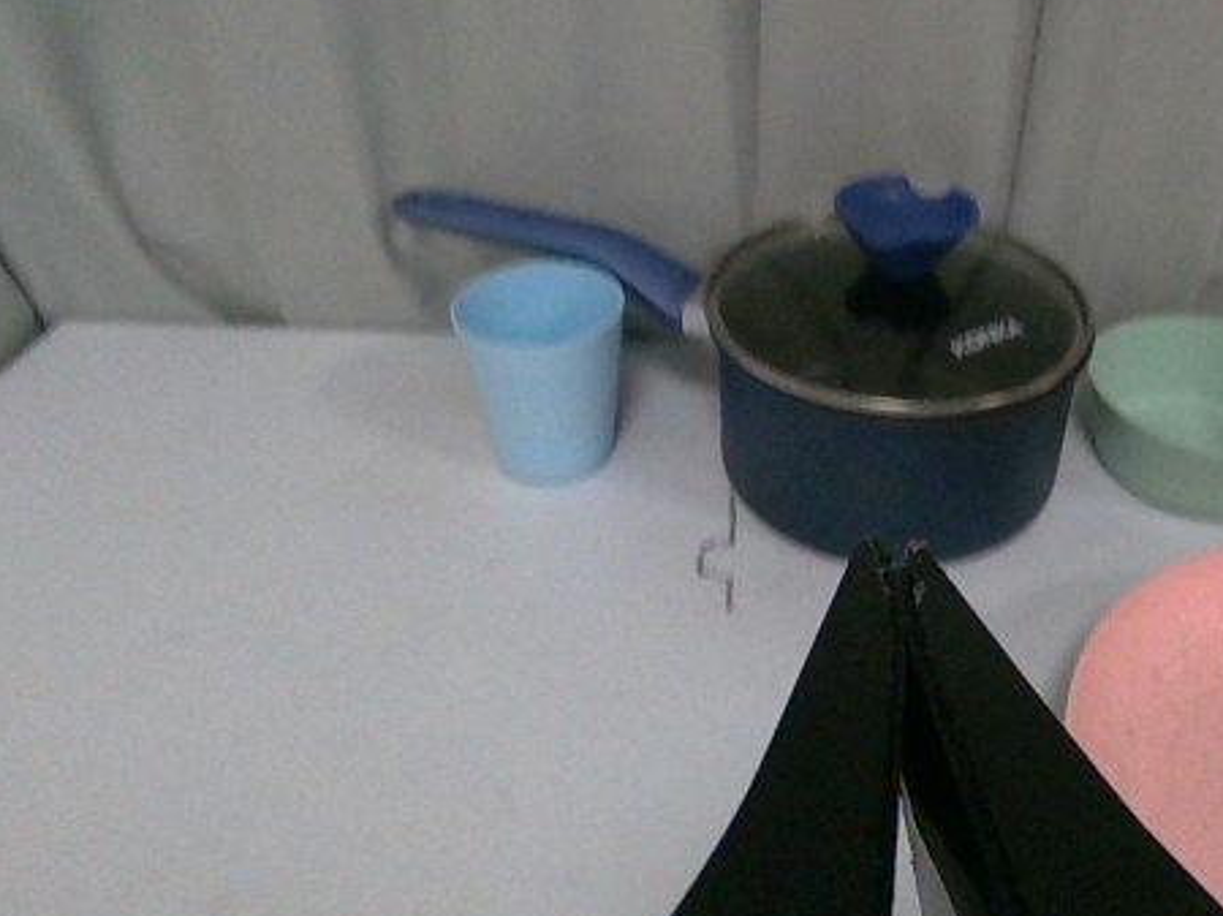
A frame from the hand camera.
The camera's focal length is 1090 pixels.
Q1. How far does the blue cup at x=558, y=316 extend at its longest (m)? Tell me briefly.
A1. About 0.103m, I think.

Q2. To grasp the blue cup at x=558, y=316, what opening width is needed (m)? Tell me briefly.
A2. Close to 0.063m.

